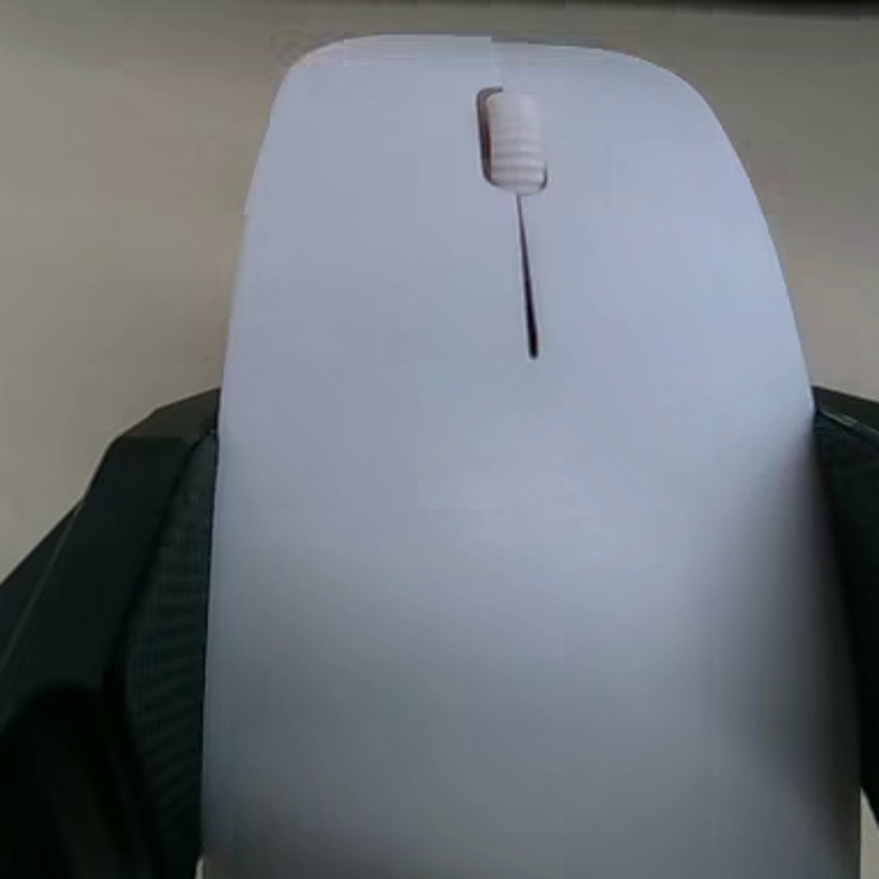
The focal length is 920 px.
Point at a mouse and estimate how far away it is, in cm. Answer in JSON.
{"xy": [527, 619], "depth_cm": 6.8}
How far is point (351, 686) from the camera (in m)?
0.067
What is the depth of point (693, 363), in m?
0.079
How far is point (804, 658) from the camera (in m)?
0.071
